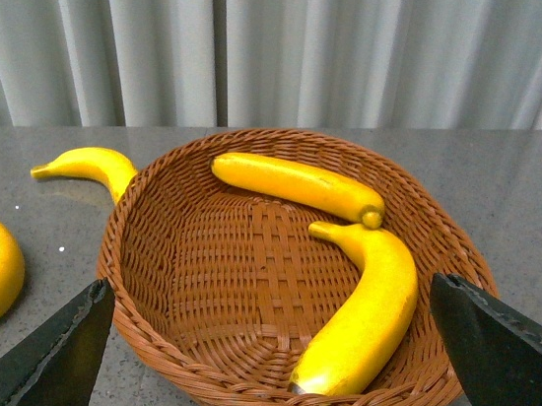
Edge to edge, the curved banana seen at (316, 187) spans 3.7cm.
When the banana basket and the curved banana seen at (316, 187) are compared by distance to the camera, the closer is the banana basket.
The actual length of the curved banana seen at (316, 187) is close to 17.6cm.
The distance from the banana basket seen at (222, 279) to the curved banana seen at (316, 187) is 13.1cm.
